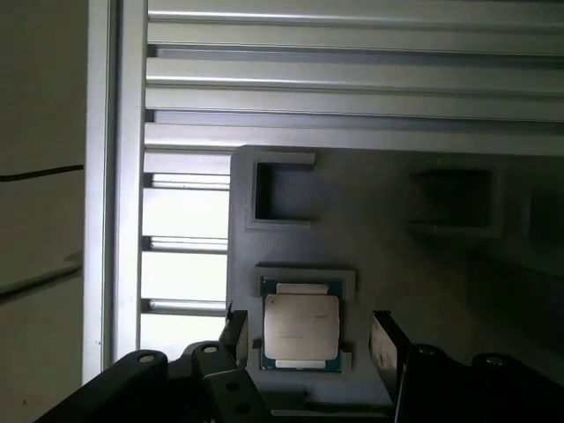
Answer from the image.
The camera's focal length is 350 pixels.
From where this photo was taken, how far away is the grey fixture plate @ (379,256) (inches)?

8.2

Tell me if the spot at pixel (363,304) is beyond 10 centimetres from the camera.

yep

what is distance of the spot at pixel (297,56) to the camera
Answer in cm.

21.4

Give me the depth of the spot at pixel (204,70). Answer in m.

0.213

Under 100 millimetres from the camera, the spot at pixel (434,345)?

nope

